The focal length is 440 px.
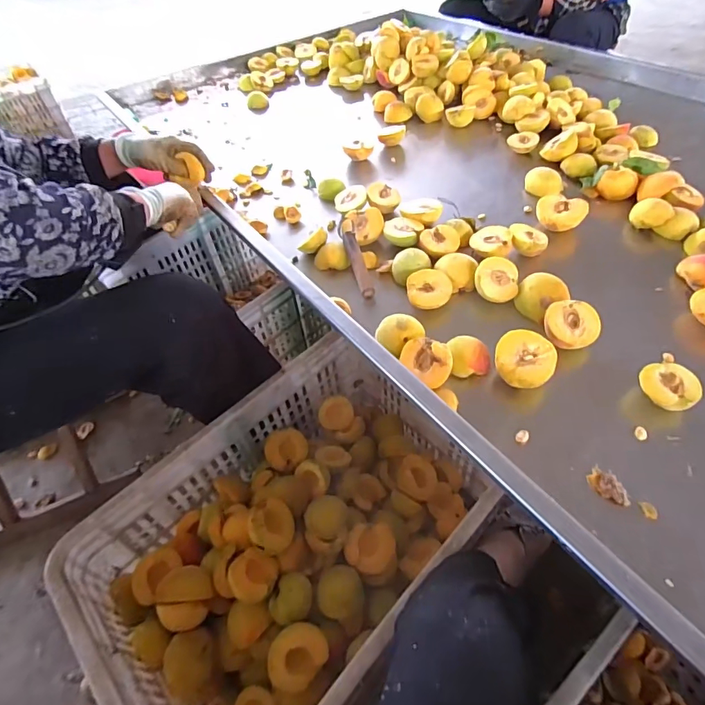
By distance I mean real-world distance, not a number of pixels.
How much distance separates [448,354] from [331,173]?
1.921ft

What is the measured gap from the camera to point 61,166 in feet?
2.486

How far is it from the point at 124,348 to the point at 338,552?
41.7 cm

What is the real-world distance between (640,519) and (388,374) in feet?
0.899

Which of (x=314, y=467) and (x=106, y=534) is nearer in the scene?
(x=106, y=534)

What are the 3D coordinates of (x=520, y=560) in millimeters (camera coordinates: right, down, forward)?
(265, 317, 725)

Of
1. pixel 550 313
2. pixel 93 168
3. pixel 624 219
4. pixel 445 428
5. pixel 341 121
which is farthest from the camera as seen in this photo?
pixel 341 121

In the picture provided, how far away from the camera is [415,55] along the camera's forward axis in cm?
106.2

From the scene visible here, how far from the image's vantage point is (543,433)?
19.27 inches

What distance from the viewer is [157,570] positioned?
2.151 ft

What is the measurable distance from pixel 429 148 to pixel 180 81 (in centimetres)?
81.6

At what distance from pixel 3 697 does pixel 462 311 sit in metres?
0.906

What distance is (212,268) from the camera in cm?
116.5

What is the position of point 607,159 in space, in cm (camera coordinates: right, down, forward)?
(48.8, -37.3, 78.1)

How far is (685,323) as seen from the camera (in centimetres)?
57.5

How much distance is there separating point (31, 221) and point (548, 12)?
1562 millimetres

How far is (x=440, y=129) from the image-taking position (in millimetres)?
1013

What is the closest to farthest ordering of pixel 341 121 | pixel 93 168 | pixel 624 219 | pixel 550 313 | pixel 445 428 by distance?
pixel 445 428 < pixel 550 313 < pixel 624 219 < pixel 93 168 < pixel 341 121

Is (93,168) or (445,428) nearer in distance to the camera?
(445,428)

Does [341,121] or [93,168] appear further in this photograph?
[341,121]

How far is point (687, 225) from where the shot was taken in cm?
65.8

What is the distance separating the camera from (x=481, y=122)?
99.2 centimetres

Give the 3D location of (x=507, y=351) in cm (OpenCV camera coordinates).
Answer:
(18.0, -0.5, 50.5)
